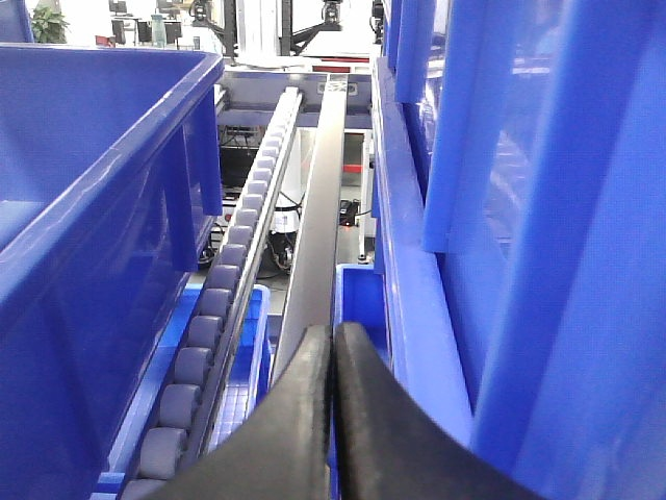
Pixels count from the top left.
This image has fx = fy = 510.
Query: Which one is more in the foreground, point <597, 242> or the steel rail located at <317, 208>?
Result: Point <597, 242>.
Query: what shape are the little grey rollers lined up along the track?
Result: short cylinders
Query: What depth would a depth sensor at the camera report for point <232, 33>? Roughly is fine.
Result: 2.27 meters.
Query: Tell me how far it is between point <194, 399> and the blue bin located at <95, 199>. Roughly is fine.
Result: 0.15 meters.
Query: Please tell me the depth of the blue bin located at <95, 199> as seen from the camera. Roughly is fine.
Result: 0.25 meters.
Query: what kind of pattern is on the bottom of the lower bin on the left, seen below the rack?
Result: a grid pattern
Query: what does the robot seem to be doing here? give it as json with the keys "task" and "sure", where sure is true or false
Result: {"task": "reaching in between bins on a rack, maybe to pick or sort items", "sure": false}
